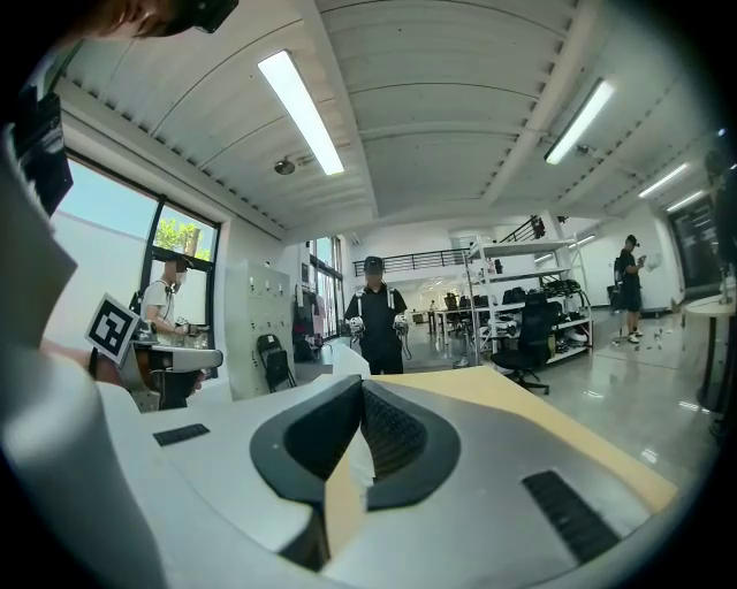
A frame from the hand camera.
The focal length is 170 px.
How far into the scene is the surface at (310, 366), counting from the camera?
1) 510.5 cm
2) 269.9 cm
2) 269.9 cm
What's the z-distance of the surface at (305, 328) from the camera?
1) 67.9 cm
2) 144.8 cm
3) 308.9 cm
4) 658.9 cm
3) 308.9 cm
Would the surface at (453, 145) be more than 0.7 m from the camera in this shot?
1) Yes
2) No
1) Yes
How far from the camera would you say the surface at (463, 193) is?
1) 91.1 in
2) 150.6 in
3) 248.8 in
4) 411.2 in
1) 91.1 in
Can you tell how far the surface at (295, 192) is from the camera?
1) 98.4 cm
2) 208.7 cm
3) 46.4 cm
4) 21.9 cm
2) 208.7 cm
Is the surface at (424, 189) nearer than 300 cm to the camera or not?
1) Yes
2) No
1) Yes
